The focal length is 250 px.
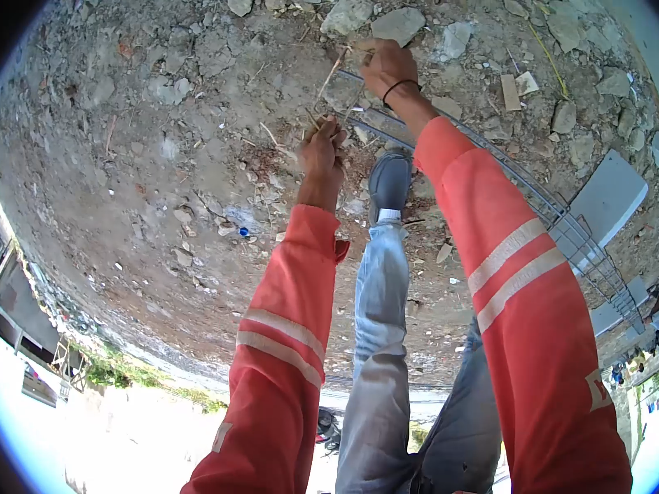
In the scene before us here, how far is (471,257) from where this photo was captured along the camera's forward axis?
0.211 m

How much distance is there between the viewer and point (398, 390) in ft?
1.420

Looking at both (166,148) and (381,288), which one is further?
(166,148)

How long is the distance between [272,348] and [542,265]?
0.890 feet

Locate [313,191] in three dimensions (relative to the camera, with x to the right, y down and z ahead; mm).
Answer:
(-22, -76, 341)

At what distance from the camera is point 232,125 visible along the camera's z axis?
63.7 cm

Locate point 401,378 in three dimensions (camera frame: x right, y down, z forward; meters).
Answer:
(0.144, 0.271, 0.456)

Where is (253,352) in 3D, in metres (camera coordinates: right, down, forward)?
(-0.080, 0.109, 0.239)

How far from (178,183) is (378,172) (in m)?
0.715

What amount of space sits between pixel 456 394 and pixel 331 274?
45.0 centimetres

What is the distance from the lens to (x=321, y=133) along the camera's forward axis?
1.213ft

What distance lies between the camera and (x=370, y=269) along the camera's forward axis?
0.651m

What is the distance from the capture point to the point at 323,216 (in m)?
0.334

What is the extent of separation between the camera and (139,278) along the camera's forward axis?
1.451 metres

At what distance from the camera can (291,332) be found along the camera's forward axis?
256mm

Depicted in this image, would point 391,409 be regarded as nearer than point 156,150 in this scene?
Yes

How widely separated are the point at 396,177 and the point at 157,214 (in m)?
0.977

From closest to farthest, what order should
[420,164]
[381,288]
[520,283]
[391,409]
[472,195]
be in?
[520,283]
[472,195]
[420,164]
[391,409]
[381,288]

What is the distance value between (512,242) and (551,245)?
0.045m

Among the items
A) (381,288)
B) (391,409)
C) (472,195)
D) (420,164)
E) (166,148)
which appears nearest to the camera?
(472,195)

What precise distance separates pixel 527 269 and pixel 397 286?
45.5 cm

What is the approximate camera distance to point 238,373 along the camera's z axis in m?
0.249
